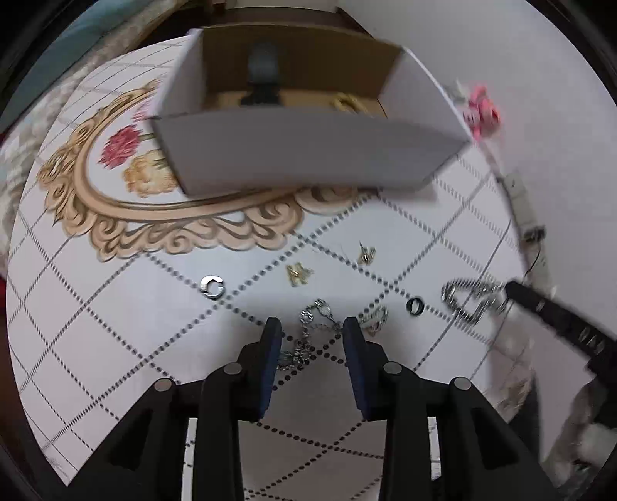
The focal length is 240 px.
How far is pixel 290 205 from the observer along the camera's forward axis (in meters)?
0.146

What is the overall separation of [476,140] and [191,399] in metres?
0.859

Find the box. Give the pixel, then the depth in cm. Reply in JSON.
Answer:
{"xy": [309, 154], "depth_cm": 11.7}

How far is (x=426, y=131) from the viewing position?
0.327ft

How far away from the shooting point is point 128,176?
0.419ft

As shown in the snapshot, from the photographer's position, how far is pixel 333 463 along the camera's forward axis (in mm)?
111

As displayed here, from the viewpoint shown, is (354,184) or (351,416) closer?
(351,416)

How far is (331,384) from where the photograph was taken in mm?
125

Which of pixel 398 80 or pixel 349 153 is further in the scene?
pixel 398 80

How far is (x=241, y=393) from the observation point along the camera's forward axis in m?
0.067

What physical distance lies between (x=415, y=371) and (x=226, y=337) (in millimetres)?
123

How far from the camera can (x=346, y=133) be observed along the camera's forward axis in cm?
10.3

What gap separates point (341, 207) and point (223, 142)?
87 millimetres

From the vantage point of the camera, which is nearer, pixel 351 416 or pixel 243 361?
pixel 243 361

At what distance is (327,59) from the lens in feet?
0.472

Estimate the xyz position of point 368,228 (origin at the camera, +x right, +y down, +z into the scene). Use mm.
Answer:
(39, -22, 154)

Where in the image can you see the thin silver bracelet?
[302,350]

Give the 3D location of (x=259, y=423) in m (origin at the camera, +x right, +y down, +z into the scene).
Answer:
(-0.030, 0.094, 0.112)

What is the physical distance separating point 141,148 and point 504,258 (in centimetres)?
34.3
